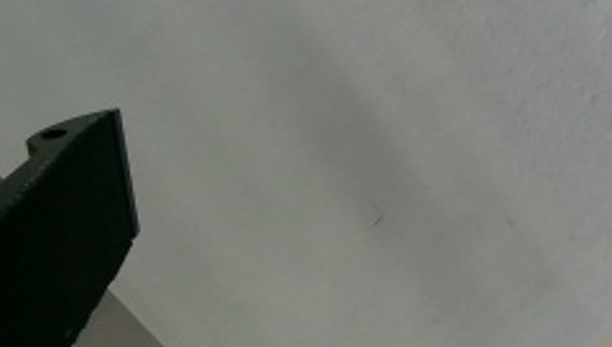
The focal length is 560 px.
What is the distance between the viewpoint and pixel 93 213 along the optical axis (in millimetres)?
90

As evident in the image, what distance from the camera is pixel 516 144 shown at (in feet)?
0.704

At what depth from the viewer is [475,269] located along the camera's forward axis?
22.4 cm

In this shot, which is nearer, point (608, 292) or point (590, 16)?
point (590, 16)

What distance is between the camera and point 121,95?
0.211 metres

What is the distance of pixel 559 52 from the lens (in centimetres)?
20.7

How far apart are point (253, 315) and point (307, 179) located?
0.194 feet

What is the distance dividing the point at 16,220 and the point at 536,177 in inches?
7.67

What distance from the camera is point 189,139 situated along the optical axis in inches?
8.45

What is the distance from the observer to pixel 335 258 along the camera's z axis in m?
0.224

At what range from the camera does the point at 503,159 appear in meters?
0.216

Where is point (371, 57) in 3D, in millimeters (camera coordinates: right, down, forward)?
(25, -44, 208)

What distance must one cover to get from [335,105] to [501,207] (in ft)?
0.256

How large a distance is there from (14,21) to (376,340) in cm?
18.6

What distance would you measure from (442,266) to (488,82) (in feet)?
0.248

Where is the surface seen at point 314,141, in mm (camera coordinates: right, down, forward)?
(4, -13, 215)

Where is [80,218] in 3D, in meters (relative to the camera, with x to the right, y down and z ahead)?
(-0.034, 0.007, 0.086)

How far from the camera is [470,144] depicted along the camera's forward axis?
215 millimetres

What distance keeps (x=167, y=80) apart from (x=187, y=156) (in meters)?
0.030
